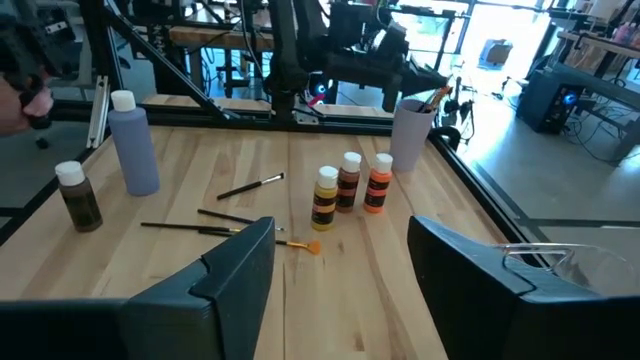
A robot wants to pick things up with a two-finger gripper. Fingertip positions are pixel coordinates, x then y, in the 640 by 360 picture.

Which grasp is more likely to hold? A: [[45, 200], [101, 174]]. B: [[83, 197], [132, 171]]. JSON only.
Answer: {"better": "A", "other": "misses"}

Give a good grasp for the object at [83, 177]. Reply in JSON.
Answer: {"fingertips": [[51, 193], [98, 180]]}

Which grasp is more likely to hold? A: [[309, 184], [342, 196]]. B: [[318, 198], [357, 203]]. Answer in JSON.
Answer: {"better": "A", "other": "slips"}

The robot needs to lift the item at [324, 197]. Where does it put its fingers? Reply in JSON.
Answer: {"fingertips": [[307, 187], [344, 192]]}

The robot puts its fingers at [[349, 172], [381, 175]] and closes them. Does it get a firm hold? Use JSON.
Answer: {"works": false, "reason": "finger_hits_object"}

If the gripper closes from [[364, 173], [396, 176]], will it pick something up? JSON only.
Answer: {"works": true}

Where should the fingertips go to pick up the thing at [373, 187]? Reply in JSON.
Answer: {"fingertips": [[364, 171], [397, 179]]}

